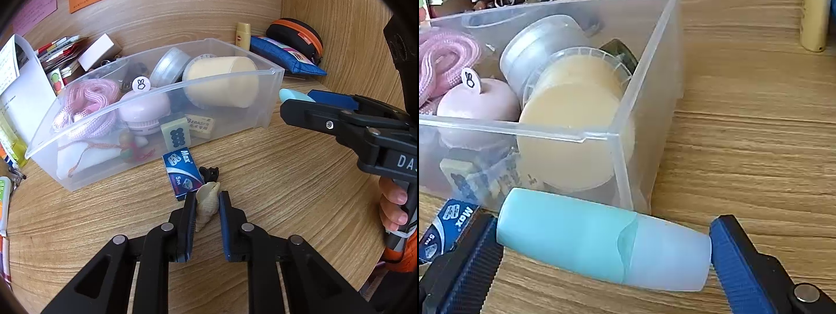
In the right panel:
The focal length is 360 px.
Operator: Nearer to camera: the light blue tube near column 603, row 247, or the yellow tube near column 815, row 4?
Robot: light blue tube
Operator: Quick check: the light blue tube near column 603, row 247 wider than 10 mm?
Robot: Yes.
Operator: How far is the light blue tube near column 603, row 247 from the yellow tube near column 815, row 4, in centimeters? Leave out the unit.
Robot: 28.4
